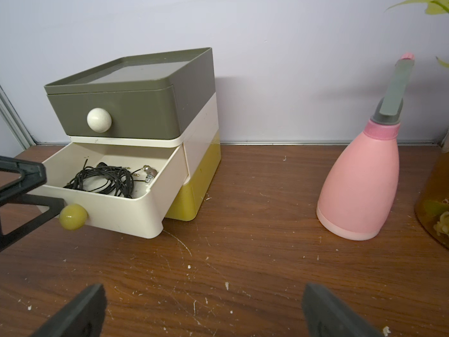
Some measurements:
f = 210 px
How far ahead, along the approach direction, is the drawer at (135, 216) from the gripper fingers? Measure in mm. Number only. 136
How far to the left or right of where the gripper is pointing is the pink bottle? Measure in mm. right: 199
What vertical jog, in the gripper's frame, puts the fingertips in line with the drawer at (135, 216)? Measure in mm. down: 60
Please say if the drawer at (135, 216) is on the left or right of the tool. left
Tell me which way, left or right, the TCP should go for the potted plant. right
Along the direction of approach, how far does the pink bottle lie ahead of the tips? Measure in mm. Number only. 170
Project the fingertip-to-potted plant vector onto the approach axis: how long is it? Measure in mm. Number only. 176
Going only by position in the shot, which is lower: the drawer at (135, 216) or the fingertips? the fingertips
